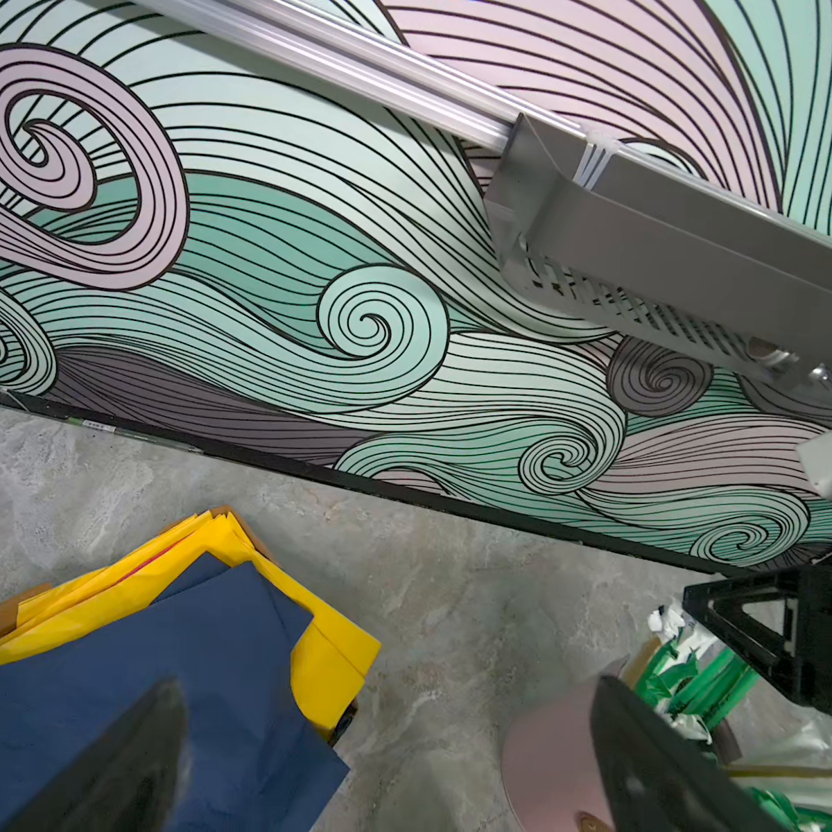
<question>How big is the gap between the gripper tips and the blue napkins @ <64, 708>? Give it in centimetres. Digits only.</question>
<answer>32.1</answer>
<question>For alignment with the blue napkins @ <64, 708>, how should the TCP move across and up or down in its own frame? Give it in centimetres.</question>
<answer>left 21.0; down 20.1</answer>
